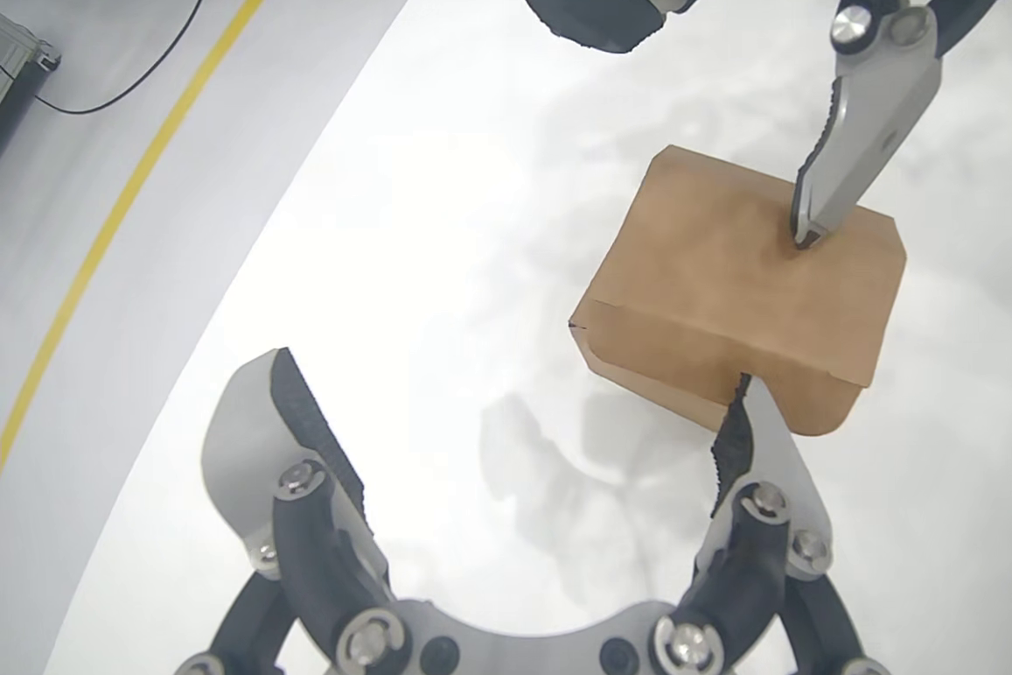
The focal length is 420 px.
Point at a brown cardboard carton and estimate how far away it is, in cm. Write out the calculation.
Location: (701, 292)
Opposite edges: (606, 256), (879, 350)
Apparent size = √((879 - 606)² + (350 - 256)²) = 289 px
Physical size ≈ 8.7 cm
Depth = focal length · physical size / apparent size = 420 · 8.7 / 289 = 12.6 cm
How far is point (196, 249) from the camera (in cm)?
121.3
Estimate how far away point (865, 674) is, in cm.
6.2
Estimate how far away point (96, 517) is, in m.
1.156
